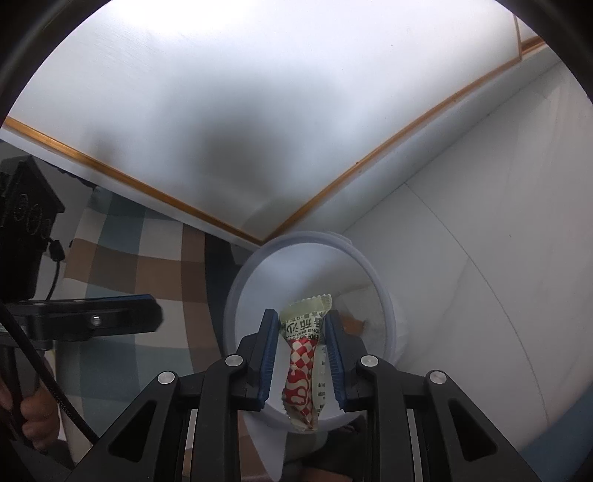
Does the camera see point (x=249, y=346) at a greater distance than point (x=380, y=148)? No.
Of the two, point (x=374, y=392) and the red-and-white checkered snack wrapper at (x=301, y=356), which one is farther back? The red-and-white checkered snack wrapper at (x=301, y=356).
What's the camera's distance to point (x=311, y=316) in cm? 12.1 centimeters.
Please compute the straight-line distance between point (x=249, y=346) and the red-and-white checkered snack wrapper at (x=301, y=356). In cm, please. 2.9 centimeters.
Can you tell how far point (x=227, y=177) is from the camera in cm? 26.3 centimeters.
which of point (x=253, y=408) and point (x=297, y=391) does the camera see from farther away Point (x=297, y=391).
What's the spatial distance between point (x=253, y=408) and point (x=227, y=177) in cm? 26.1 centimeters.
